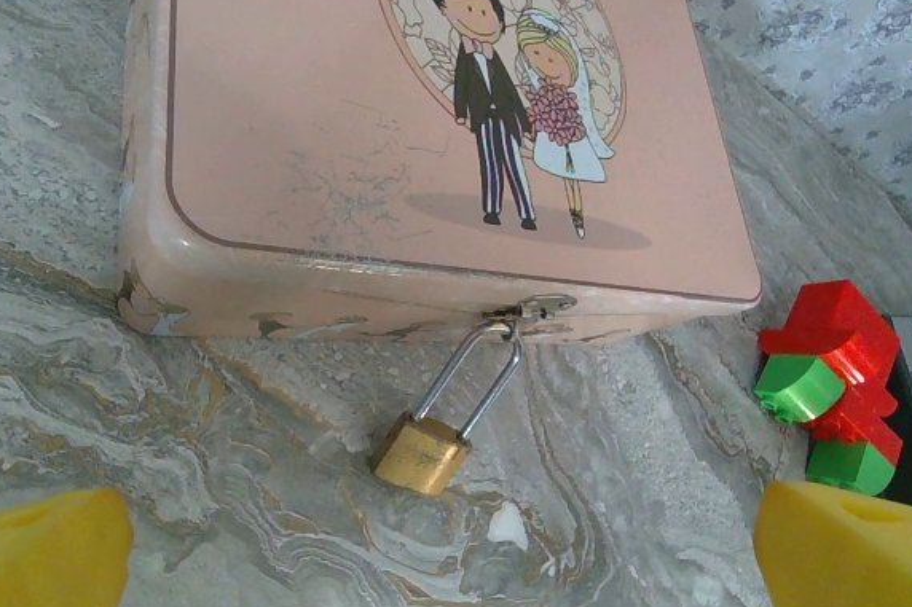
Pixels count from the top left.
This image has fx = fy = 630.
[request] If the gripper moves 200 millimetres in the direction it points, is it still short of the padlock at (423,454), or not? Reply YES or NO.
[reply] NO
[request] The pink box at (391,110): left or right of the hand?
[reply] The answer is left.
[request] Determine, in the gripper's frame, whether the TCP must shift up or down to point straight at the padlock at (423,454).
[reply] In the gripper's frame, the vertical direction toward the padlock at (423,454) is down.
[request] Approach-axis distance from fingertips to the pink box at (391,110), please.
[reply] Close to 11.6 centimetres.
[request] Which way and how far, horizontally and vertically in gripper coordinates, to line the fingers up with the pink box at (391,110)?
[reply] It's 1.4 centimetres to the left and 3.9 centimetres up in the gripper's frame.
